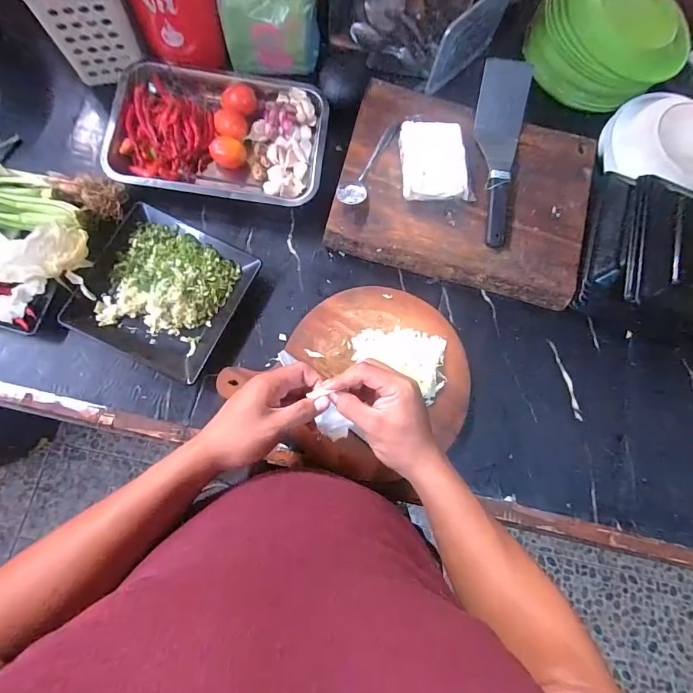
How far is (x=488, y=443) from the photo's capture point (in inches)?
21.22

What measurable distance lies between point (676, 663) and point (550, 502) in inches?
52.30

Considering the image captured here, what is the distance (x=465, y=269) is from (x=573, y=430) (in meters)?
0.274

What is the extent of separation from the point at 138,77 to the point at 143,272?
0.987 feet

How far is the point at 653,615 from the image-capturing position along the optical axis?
1253mm

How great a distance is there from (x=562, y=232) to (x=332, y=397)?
0.430 m

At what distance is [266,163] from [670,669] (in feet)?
6.116

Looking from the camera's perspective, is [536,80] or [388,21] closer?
[388,21]

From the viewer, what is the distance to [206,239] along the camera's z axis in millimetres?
548

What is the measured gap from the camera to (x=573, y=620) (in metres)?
0.338

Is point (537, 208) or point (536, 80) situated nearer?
point (537, 208)

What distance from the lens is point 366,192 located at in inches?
21.95

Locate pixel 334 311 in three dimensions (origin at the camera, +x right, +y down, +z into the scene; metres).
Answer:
(-0.016, -0.049, 0.542)

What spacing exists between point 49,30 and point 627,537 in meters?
1.017

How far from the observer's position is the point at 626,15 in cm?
60.0

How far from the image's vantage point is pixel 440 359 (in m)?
0.531

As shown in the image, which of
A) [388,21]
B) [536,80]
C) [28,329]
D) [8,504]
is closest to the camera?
[28,329]

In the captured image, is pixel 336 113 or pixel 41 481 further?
pixel 41 481

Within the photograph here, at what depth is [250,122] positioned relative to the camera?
1.889 ft

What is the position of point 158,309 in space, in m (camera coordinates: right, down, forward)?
(-0.249, -0.049, 0.512)

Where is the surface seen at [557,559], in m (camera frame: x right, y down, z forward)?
(0.697, 0.703, 1.275)

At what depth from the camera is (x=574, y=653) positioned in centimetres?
32.4

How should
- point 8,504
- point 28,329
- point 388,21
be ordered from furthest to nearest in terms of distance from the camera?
point 8,504 → point 388,21 → point 28,329
